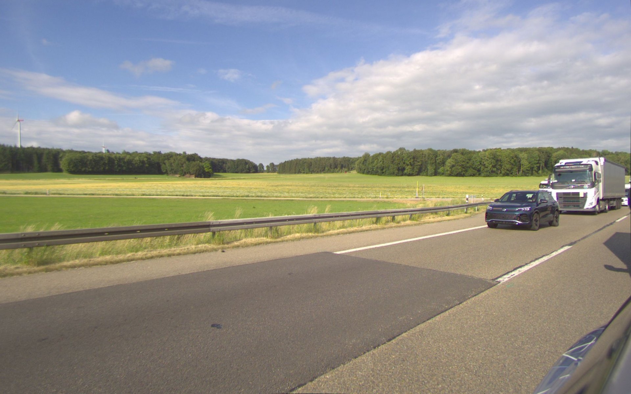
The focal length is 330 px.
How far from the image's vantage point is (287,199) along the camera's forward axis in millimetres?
64740

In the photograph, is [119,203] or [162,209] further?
[119,203]

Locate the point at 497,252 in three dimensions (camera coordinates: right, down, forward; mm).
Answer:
(4672, 1424, 8171)

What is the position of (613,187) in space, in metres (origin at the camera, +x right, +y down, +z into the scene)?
(23.10, -0.38, 24.94)

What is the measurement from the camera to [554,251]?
8.17 meters

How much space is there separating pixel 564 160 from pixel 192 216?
33382mm

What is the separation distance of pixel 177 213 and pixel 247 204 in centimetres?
1757

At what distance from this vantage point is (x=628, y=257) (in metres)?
7.36

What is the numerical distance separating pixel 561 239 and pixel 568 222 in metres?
7.30

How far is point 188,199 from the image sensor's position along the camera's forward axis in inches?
2609

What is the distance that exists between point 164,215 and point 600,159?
3845 centimetres

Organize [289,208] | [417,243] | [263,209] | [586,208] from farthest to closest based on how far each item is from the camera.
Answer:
[289,208] → [263,209] → [586,208] → [417,243]

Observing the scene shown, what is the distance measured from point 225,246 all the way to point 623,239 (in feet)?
40.2

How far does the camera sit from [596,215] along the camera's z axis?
20.6 m

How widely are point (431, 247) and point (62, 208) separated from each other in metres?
52.6

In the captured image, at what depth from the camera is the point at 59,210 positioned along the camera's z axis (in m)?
41.3

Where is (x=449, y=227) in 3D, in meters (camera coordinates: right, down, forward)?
(6.02, 1.43, 14.24)

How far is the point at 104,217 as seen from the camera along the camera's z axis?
112 feet

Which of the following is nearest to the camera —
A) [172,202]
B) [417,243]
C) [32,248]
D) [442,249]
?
[32,248]

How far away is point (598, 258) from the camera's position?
24.0 ft

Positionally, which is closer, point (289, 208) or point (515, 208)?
point (515, 208)

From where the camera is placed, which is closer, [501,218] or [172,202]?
[501,218]

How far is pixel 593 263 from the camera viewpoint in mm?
6852
